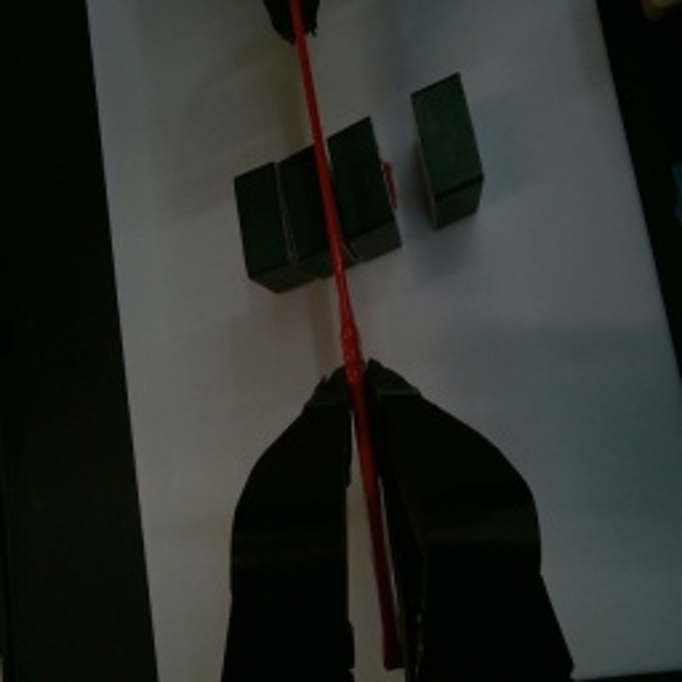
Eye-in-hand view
the lone block range from camera: 17.5 cm
the lone block width across: 2.4 cm
